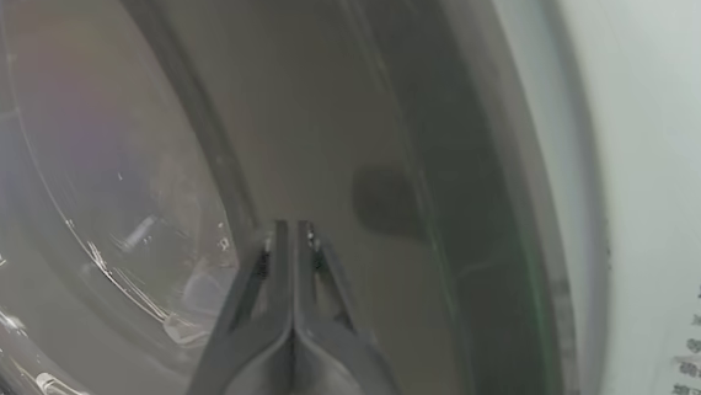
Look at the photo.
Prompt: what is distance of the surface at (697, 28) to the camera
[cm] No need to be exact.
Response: Approximately 10 centimeters.

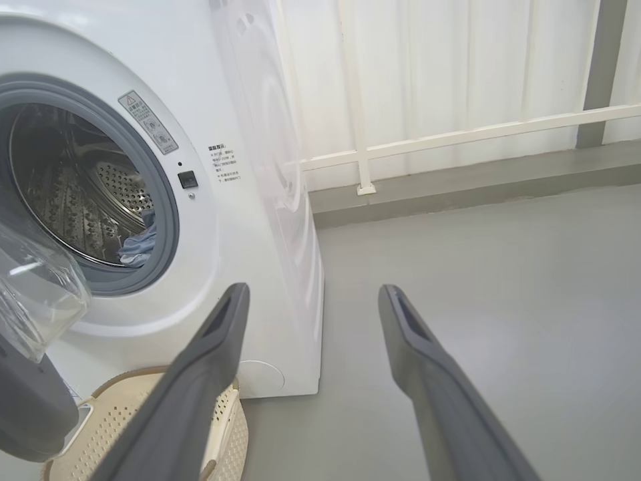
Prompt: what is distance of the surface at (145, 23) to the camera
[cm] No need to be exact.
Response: Approximately 32 centimeters.

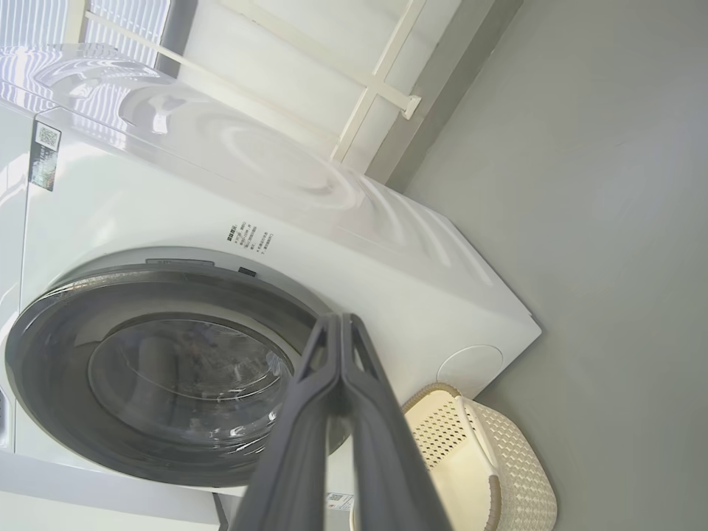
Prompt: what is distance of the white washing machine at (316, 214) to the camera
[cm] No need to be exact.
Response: Approximately 45 centimeters.

